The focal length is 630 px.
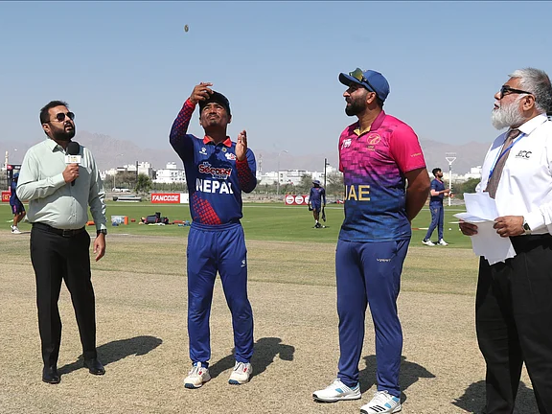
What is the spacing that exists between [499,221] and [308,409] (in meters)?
1.96

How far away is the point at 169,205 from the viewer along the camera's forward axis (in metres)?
53.7

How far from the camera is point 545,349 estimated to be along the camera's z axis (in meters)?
3.78

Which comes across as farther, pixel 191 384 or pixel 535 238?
pixel 191 384

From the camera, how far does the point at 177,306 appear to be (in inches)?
333

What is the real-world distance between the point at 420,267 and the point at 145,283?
5.70 metres

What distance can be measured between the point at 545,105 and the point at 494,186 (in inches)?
23.6

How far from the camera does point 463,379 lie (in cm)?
528

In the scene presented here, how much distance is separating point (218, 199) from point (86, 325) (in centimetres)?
167

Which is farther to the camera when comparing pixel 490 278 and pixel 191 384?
pixel 191 384

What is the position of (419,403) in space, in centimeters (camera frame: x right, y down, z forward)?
(109, 150, 474)

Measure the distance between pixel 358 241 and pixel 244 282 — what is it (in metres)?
1.22

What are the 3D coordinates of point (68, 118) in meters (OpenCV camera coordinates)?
(-1.80, -0.77, 5.54)

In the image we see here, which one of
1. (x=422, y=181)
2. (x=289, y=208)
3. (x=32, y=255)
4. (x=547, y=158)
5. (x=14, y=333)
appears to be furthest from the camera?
(x=289, y=208)

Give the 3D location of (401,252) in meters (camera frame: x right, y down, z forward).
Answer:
(0.95, 0.35, 4.76)

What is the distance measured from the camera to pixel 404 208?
4.83 m

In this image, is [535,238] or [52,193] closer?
[535,238]

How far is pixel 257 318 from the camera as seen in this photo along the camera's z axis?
25.4ft

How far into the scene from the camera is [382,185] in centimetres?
467

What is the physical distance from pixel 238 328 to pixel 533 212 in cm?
280

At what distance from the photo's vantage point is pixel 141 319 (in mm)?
7607

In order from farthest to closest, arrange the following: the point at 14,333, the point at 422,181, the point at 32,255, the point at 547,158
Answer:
the point at 14,333
the point at 32,255
the point at 422,181
the point at 547,158

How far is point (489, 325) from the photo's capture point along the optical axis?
163 inches
